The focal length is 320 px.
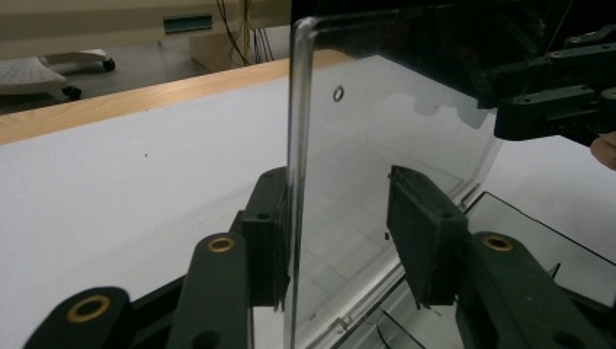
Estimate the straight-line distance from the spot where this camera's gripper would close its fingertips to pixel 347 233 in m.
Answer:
0.01

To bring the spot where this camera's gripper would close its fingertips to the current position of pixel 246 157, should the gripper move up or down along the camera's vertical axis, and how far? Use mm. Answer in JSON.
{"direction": "up", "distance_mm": 23}

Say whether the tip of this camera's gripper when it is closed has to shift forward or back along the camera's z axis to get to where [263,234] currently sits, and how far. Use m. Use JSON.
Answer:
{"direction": "back", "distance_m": 0.038}

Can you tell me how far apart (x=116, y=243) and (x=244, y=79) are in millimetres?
321

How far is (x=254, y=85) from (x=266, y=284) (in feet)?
1.22

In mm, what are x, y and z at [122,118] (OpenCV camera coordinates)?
(-189, -57, 319)

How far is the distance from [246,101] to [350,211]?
30.0 cm

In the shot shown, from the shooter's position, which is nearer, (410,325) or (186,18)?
(410,325)

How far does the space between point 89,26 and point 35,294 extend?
4.225ft

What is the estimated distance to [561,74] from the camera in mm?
189

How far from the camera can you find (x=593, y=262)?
23.5cm

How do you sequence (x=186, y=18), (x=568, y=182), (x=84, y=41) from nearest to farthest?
1. (x=568, y=182)
2. (x=84, y=41)
3. (x=186, y=18)

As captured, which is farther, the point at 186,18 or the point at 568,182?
the point at 186,18

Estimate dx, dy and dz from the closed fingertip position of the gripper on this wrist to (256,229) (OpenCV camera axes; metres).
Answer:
(-0.022, 0.005, -0.039)

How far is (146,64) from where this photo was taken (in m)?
1.79

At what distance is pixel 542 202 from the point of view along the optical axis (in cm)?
29.5

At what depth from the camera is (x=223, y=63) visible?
1677mm

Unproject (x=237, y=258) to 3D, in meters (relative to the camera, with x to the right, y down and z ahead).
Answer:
(-0.015, 0.017, 0.066)

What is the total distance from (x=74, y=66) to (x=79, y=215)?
6.249 feet

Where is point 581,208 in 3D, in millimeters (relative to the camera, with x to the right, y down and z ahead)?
(258, 32, 295)

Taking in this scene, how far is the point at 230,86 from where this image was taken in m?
0.44

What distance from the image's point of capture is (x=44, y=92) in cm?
143.1

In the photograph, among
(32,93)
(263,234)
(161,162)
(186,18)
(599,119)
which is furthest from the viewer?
(32,93)

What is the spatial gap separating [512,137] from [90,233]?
267 millimetres

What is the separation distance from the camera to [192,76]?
1.74 metres

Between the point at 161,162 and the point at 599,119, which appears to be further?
the point at 161,162

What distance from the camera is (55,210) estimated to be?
22.3cm
